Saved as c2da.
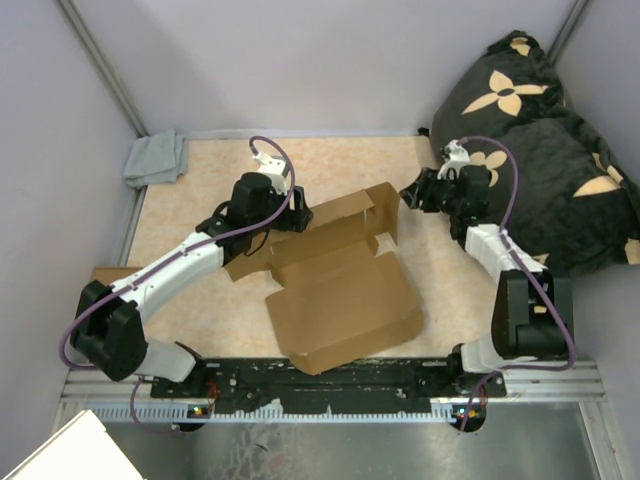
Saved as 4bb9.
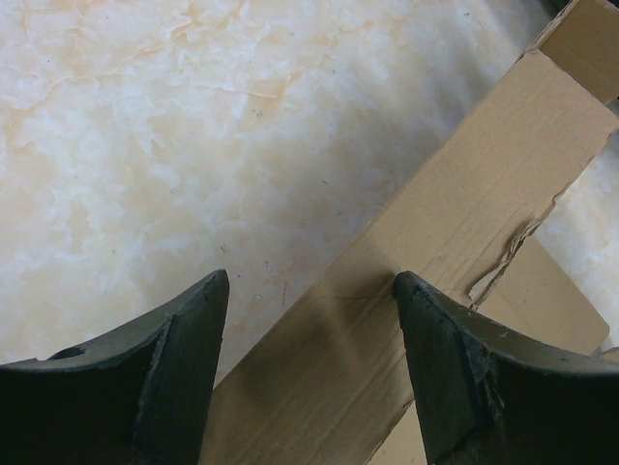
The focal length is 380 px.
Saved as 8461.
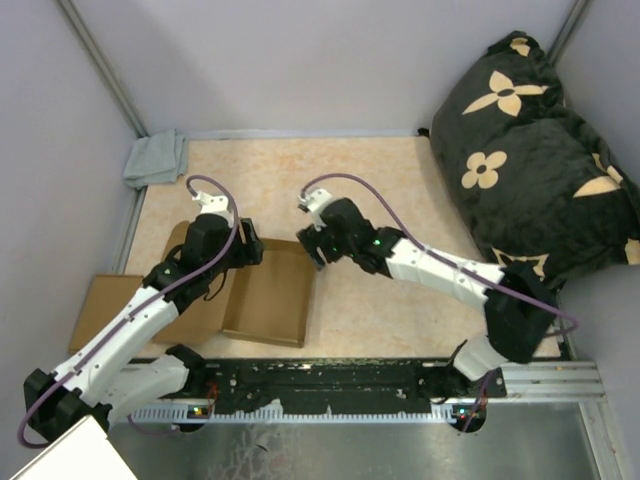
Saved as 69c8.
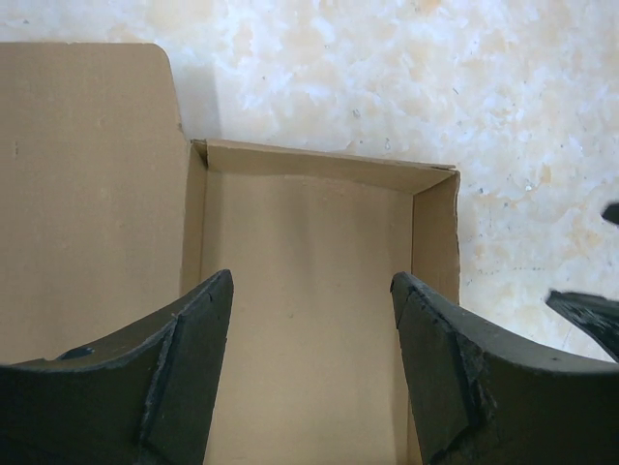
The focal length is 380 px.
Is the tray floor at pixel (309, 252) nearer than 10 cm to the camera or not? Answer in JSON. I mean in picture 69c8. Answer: {"estimate": false}
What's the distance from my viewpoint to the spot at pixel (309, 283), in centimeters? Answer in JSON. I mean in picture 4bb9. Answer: {"estimate_cm": 32}
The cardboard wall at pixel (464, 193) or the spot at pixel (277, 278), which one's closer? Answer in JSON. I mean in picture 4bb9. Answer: {"estimate": "cardboard wall at pixel (464, 193)"}
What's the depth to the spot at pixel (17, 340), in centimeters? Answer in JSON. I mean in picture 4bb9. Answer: {"estimate_cm": 26}
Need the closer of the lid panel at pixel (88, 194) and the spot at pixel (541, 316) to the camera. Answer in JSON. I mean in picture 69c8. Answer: {"estimate": "lid panel at pixel (88, 194)"}
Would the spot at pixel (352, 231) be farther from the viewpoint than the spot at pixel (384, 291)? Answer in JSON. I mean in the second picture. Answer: {"estimate": true}
